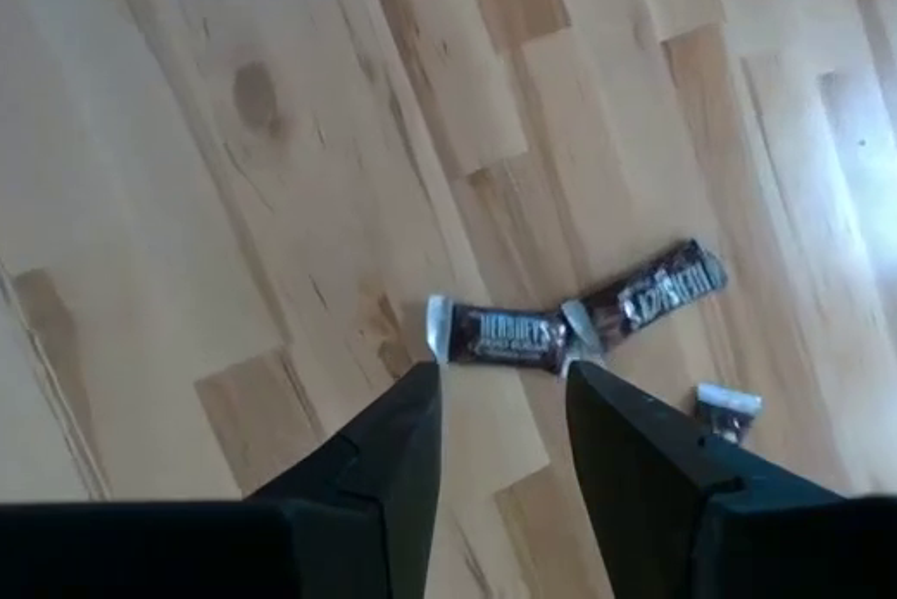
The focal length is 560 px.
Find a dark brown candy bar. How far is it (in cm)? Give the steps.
Location: (680, 277)
Opposite edges: (633, 270), (657, 317)
Apparent size = sqrt((657 - 633)**2 + (317 - 270)**2) = 53 px
Actual size ~ 2.6 cm
Distance = focal length * actual size / apparent size = 560 * 2.6 / 53 = 27.5 cm
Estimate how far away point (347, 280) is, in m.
0.247
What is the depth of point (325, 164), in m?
0.244
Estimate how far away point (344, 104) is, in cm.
24.6
